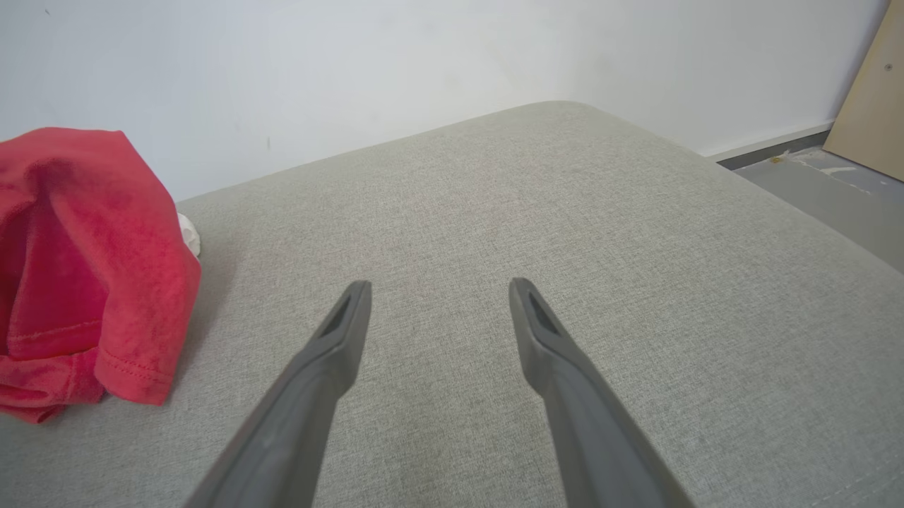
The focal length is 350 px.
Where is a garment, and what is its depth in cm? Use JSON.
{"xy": [99, 263], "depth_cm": 18.8}
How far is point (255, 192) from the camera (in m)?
0.38
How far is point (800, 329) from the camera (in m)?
0.17
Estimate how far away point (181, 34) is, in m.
0.47
